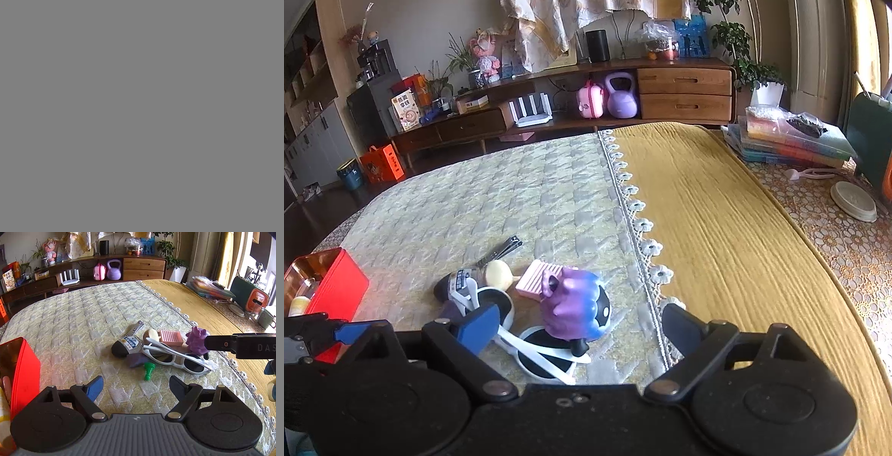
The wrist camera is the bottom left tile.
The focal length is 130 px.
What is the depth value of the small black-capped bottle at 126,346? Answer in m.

0.212 metres.

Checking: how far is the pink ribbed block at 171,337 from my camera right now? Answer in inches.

9.7 inches.

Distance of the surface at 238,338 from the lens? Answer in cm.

10.2 centimetres.

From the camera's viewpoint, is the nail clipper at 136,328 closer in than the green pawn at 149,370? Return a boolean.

False

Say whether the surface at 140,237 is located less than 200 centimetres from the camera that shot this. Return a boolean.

True

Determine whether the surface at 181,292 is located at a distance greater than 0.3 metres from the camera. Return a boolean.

True

